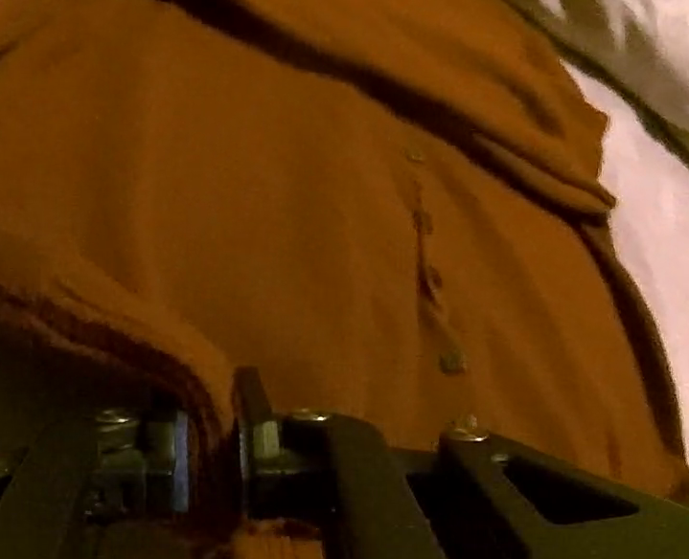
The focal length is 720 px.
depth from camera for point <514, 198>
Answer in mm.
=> ~430 mm
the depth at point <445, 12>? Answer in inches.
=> ~19.3 in
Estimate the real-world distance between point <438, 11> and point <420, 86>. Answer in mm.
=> ~140 mm
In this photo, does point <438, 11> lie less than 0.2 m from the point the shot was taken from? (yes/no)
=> No
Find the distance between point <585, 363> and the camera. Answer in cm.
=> ~38.7 cm
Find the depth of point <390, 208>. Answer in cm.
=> ~33.1 cm
